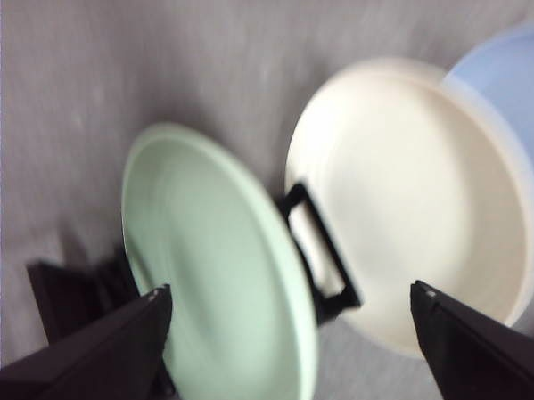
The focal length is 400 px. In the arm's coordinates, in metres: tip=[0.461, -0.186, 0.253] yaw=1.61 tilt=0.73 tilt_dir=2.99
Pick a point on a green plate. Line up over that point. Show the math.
Green plate: pixel (205, 231)
Where the gripper would land: (264, 323)
Gap right in the picture ~ -0.036 m
Gap up in the picture ~ 0.055 m
Picture right, in the arm's axes = (cos(yaw), sin(yaw)) = (cos(1.61), sin(1.61)) = (-0.039, 0.999)
Picture up, in the arm's axes = (-sin(yaw), cos(yaw)) = (-0.999, -0.039)
Move = gap right * picture right + gap up * picture up = -0.036 * (-0.039, 0.999) + 0.055 * (-0.999, -0.039) = (-0.054, -0.038) m
Target = tip + move = (0.461, -0.186) + (-0.054, -0.038) = (0.407, -0.224) m
Distance to move = sqrt((-0.054)**2 + (-0.038)**2) = 0.066 m
Lined up to begin with (within 0.02 m)? 0.066 >= 0.02, so no
